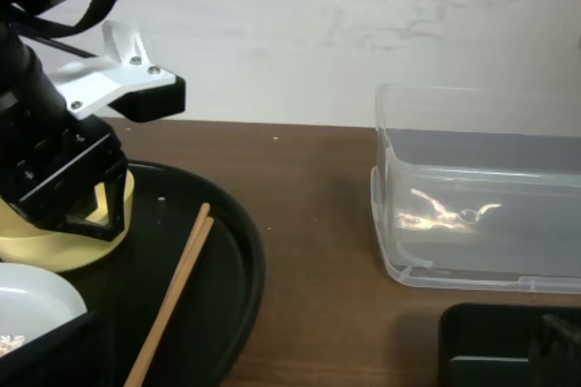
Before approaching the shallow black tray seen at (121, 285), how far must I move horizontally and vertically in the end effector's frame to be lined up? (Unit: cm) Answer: left by 15.3cm, down by 14.4cm
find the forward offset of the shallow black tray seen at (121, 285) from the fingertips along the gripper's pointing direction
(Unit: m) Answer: ~0.195m
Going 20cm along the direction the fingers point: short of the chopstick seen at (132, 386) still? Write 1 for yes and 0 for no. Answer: 0
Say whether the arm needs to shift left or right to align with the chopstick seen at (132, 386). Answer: left
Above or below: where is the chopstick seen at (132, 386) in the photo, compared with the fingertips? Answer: below
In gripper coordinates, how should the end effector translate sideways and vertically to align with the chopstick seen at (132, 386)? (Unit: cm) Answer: left by 10.5cm, down by 13.7cm
